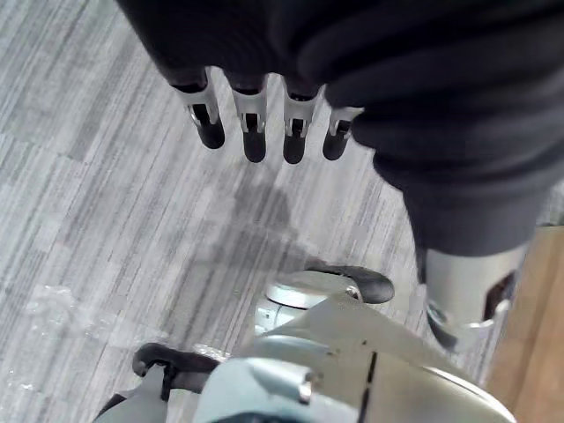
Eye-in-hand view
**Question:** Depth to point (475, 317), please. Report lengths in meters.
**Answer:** around 0.096 m

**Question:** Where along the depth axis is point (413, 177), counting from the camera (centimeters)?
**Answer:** around 6.8 cm

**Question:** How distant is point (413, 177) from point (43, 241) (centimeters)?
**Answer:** around 72.2 cm

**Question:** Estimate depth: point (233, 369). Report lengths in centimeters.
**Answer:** around 11.6 cm

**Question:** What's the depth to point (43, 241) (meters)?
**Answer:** around 0.560 m

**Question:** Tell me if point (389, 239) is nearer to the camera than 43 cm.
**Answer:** nope

